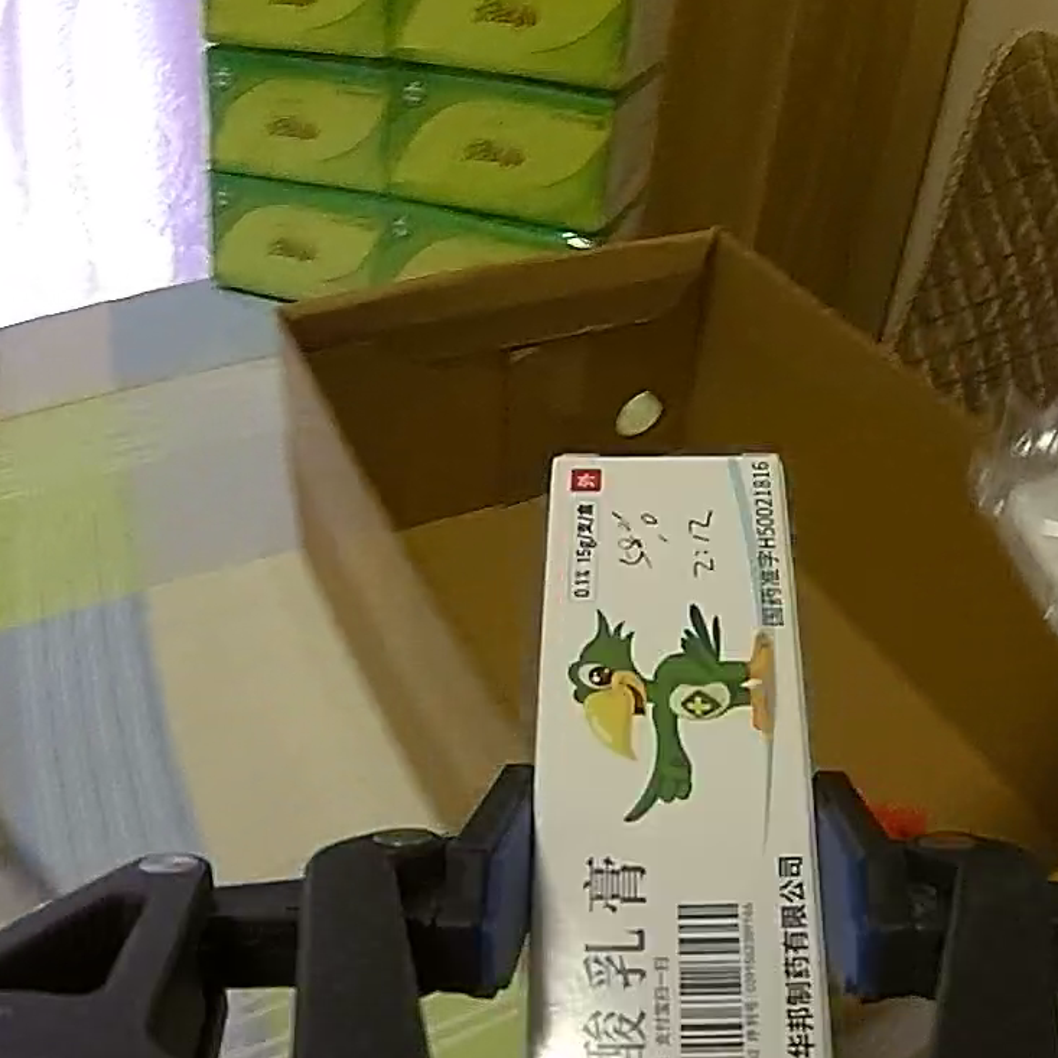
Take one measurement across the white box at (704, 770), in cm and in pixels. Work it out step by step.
Real size ≈ 3.7 cm
Opposite edges: (536, 772), (810, 770)
Apparent size = sqrt((810 - 536)^2 + (772 - 770)^2) = 274 px
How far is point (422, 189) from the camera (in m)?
0.57
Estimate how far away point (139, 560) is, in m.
0.45
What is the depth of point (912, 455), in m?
0.42
